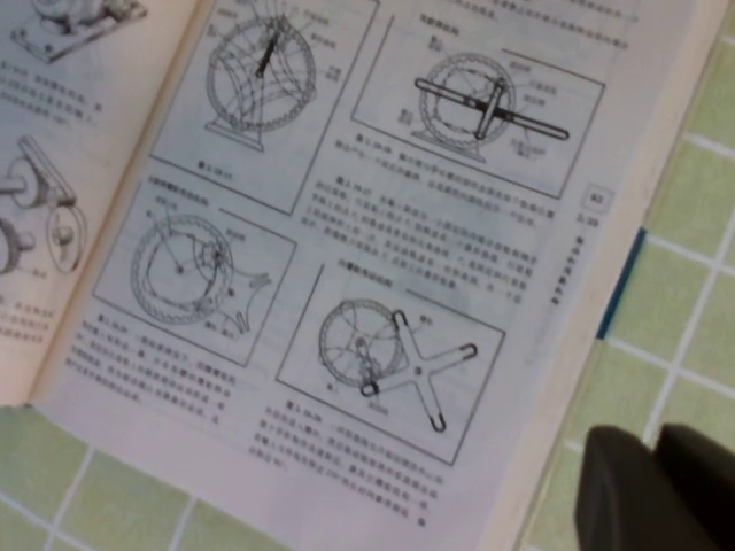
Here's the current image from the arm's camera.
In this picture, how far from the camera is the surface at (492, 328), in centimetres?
25.7 centimetres.
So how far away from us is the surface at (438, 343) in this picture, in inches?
10.2 inches.
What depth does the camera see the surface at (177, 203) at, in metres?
0.277 metres.
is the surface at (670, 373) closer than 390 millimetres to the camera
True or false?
True.
